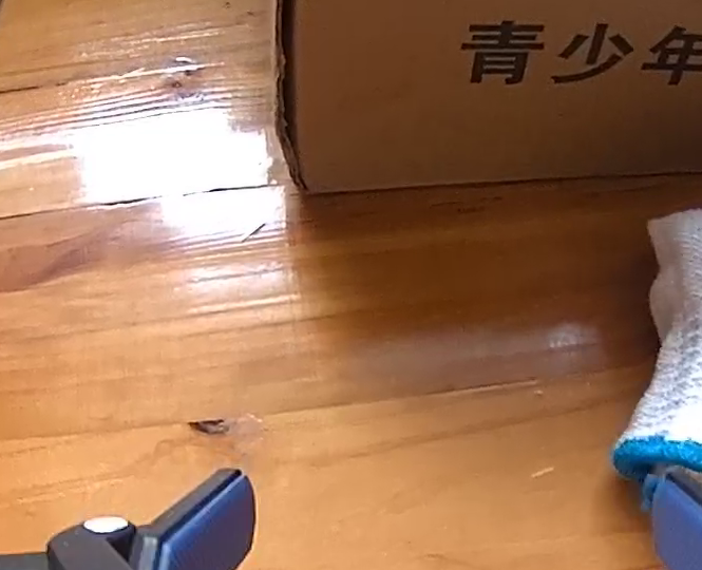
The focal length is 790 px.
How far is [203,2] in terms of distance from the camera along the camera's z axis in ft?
1.031

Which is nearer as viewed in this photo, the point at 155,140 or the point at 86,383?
the point at 86,383

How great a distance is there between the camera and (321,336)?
0.231 meters

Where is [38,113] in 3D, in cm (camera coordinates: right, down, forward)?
(-12.1, -6.5, 28.1)

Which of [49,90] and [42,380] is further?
[49,90]

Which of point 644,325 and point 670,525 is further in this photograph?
point 644,325

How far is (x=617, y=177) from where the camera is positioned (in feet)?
0.864

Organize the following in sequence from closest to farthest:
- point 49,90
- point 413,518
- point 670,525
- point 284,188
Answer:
point 670,525
point 413,518
point 284,188
point 49,90

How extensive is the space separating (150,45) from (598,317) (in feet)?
0.659

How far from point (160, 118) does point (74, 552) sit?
0.691ft

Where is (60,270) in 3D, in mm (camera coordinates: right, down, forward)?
(-95, -5, 244)

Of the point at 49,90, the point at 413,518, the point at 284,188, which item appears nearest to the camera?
the point at 413,518

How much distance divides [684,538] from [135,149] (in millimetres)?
222

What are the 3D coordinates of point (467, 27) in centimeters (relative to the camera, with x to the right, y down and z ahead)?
(3.0, -7.0, 20.4)

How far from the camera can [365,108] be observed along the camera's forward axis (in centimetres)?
22.5

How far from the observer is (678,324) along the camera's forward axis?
7.94 inches

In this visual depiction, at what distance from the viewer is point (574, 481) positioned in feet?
0.676

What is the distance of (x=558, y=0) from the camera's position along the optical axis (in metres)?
0.197

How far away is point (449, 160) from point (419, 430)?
8.7 cm

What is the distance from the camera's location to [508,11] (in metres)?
0.200

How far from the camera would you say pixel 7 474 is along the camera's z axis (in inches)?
8.16

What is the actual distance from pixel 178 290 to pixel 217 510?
0.411 ft

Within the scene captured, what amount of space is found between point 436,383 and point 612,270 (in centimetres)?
7.1
